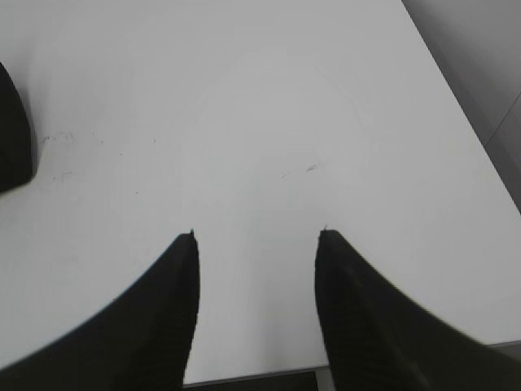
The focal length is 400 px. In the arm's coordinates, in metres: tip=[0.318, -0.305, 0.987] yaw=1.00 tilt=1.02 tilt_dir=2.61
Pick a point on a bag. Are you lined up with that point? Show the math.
Bag: pixel (12, 131)
Going straight down, the gripper lands at: (275, 374)
Offset right in the picture ~ -0.248 m
Offset up in the picture ~ 0.218 m
Picture right, in the arm's axes = (cos(yaw), sin(yaw)) = (cos(1.00), sin(1.00)) = (0.540, 0.841)
Picture up, in the arm's axes = (-sin(yaw), cos(yaw)) = (-0.841, 0.540)
Move = offset right * picture right + offset up * picture up = -0.248 * (0.540, 0.841) + 0.218 * (-0.841, 0.540) = (-0.317, -0.091) m
Target = tip + move = (0.318, -0.305) + (-0.317, -0.091) = (0.001, -0.396) m
Length of the move = sqrt((-0.317)**2 + (-0.091)**2) = 0.330 m
Lined up (within 0.02 m)? 0.330 >= 0.02, so no
